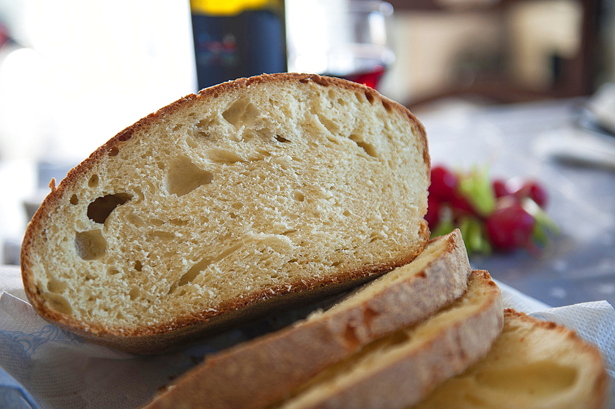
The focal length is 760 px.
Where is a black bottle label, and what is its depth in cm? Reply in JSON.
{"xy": [238, 45], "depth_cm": 58.2}
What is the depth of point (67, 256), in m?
0.408
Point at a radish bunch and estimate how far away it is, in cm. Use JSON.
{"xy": [489, 211], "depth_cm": 60.1}
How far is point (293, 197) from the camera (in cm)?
43.2
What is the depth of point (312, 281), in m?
0.432
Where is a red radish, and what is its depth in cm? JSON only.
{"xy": [510, 227], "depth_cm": 57.0}
